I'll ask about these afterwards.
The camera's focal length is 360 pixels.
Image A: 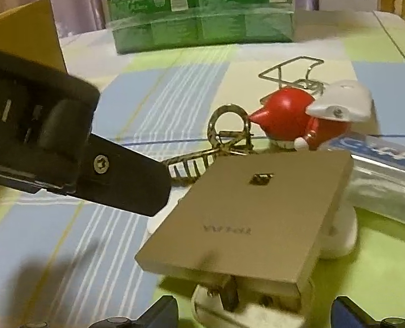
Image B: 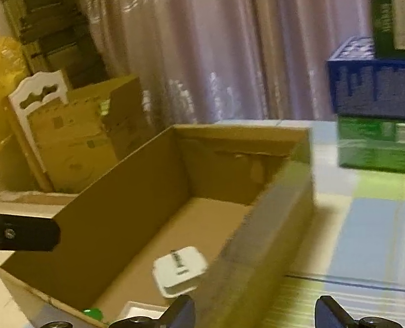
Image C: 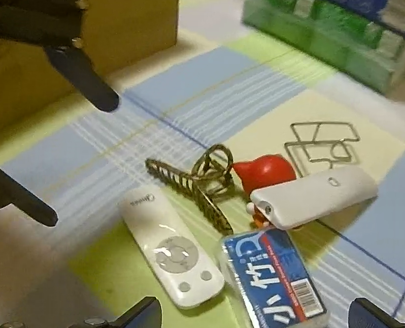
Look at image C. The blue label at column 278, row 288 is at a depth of twenty-three centimetres.
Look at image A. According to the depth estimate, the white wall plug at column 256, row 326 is fourteen centimetres from the camera.
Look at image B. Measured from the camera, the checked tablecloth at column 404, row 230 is forty-two centimetres away.
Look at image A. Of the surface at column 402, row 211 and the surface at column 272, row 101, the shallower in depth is the surface at column 402, row 211.
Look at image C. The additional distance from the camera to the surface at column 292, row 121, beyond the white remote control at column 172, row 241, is thirteen centimetres.
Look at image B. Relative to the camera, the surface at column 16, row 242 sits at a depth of eighteen centimetres.
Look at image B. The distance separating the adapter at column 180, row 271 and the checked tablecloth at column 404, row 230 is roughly twenty-nine centimetres.
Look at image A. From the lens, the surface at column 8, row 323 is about eighteen centimetres away.
